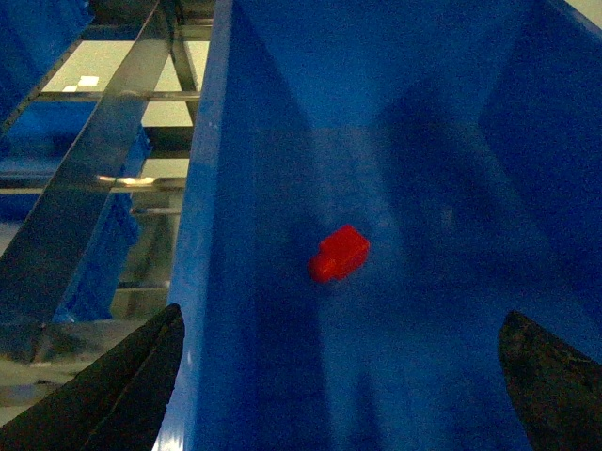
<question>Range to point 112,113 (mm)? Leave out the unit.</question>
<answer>511</answer>
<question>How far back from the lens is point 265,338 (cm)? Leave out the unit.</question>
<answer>33.1</answer>
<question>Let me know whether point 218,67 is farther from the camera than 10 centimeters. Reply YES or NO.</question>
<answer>YES</answer>
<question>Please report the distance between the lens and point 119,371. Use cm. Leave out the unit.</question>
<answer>7.3</answer>
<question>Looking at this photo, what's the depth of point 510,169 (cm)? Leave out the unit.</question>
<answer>45.8</answer>
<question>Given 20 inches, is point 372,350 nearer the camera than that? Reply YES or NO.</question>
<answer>YES</answer>
